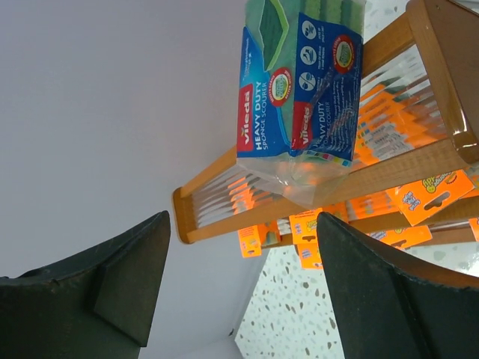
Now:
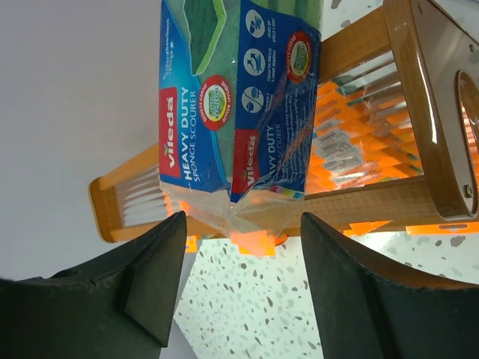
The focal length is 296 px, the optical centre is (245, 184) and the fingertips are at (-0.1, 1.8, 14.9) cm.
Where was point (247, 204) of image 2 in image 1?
[303, 167]
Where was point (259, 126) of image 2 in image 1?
[312, 101]
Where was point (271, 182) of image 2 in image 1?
[322, 146]
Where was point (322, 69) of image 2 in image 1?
[365, 64]
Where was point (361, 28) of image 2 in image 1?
[393, 28]
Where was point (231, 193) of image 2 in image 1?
[290, 150]
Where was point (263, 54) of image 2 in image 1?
[314, 50]
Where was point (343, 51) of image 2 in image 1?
[380, 47]
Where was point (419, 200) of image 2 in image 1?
[448, 155]
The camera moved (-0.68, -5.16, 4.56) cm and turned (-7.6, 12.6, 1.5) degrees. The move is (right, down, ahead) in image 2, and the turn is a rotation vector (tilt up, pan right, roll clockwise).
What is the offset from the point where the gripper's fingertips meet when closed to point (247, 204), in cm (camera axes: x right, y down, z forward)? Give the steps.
In image 1: (303, 167)
Lens distortion: small
With the camera's turn undone = (303, 167) rotated by (7.6, -12.6, -1.5) degrees = (237, 127)
Shift in y = 127 − 204 = -77 px
Pixels from centre = 127 − 184 = -57 px
Depth = (focal length × move down − pixels from centre × move ahead) / shift = (296 × (-5.16) − (-57) × 4.56) / (-77) = (-1527.36 − (-259.92)) / (-77) = -1267.44 / (-77) = 16.5 cm
Right of the camera = (x − centre x) × depth / focal length = (247 − 245) × 16.5 / 296 = 0.1 cm
Down from the camera = (y − centre y) × depth / focal length = (204 − 184) × 16.5 / 296 = 1.1 cm
Offset = (right, down, depth) − fingertips = (0.1, 1.1, 16.5) − (-0.1, 1.8, 14.9) = (0.2, -0.7, 1.6) cm
If I closed now, would that point be between the fingertips? maybe
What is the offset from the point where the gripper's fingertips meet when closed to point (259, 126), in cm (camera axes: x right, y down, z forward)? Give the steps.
In image 1: (312, 101)
Lens distortion: small
With the camera's turn undone = (312, 101) rotated by (7.6, -12.6, -1.5) degrees = (245, 58)
Shift in y = 58 − 126 = -68 px
Pixels from centre = 58 − 184 = -126 px
Depth = (focal length × move down − pixels from centre × move ahead) / shift = (296 × (-5.16) − (-126) × 4.56) / (-68) = (-1527.36 − (-574.56)) / (-68) = -952.8 / (-68) = 14.0 cm
Right of the camera = (x − centre x) × depth / focal length = (259 − 245) × 14.0 / 296 = 0.7 cm
Down from the camera = (y − centre y) × depth / focal length = (126 − 184) × 14.0 / 296 = -2.7 cm
Offset = (right, down, depth) − fingertips = (0.7, -2.7, 14.0) − (-0.1, 1.8, 14.9) = (0.8, -4.5, -0.9) cm
If I closed now, would that point be between the fingertips? no
